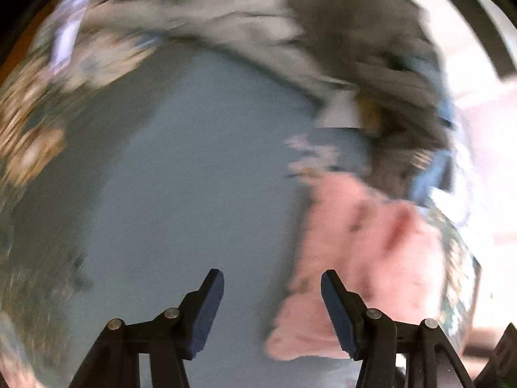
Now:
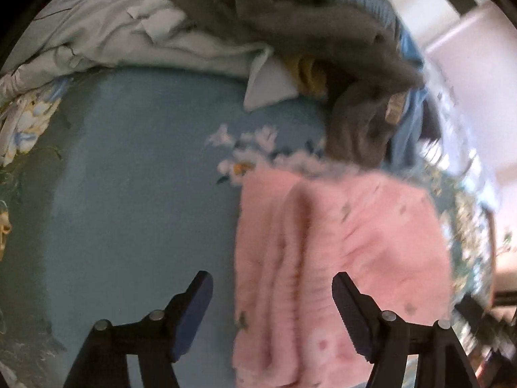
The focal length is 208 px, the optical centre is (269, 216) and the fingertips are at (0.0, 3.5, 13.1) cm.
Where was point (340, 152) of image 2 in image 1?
[376, 181]
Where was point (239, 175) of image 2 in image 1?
[307, 177]
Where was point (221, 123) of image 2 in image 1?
[297, 130]
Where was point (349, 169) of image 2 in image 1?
[379, 195]
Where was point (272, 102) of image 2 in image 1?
[342, 128]
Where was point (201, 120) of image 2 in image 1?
[283, 123]
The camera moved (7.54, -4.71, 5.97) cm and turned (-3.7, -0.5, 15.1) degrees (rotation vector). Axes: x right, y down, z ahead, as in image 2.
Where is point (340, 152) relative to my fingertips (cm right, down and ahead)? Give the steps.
In image 1: (376, 181)
Lens distortion: too large to triangulate
Estimated depth: about 29.7 cm
Right of the camera: about 11.0 cm
Down from the camera: about -9.9 cm
Offset = (right, down, depth) - fingertips = (11.0, -9.9, 29.7) - (0.0, 3.5, 13.1) = (11.0, -13.4, 16.6) cm
Is that point where the fingertips would close? no
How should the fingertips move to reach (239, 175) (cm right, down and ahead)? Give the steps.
In image 1: (307, 177)
Lens distortion: small
Corrected for the turn = (307, 177) rotated by (3.7, 0.5, -15.1) degrees = (296, 154)
Shift in x = 296 - 239 = 57 px
Pixels from centre = 296 - 269 = 27 px
Depth = (focal length * move right - pixels from centre * move ahead) / shift = (208 * 7.54 - 27 * 5.97) / 57 = (1568.32 - 161.19) / 57 = 1407.13 / 57 = 24.7 cm
Right of the camera = (x - centre x) * depth / focal length = (239 - 269) * 24.7 / 208 = -3.6 cm
Down from the camera = (y - centre y) * depth / focal length = (175 - 216) * 24.7 / 208 = -4.9 cm
Offset = (right, down, depth) - fingertips = (-3.6, -4.9, 24.7) - (0.0, 3.5, 13.1) = (-3.6, -8.4, 11.6) cm
Is that point where the fingertips would close? no
